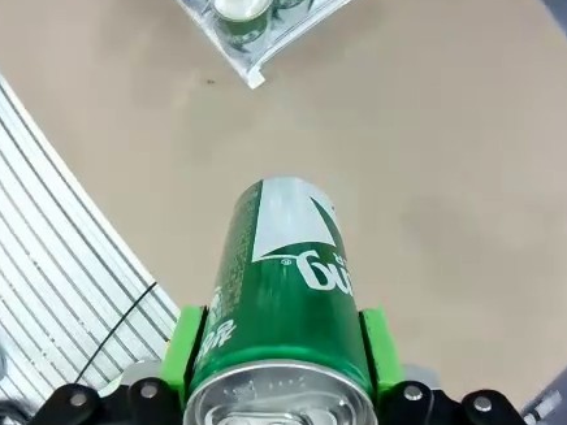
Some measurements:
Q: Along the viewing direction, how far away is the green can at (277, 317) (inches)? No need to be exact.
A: 4
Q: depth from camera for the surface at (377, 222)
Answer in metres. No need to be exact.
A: 0.51
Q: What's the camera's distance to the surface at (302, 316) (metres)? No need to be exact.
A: 0.11
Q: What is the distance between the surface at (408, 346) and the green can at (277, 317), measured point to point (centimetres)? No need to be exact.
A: 46
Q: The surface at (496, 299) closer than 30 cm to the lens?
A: no
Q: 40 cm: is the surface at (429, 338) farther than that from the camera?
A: yes
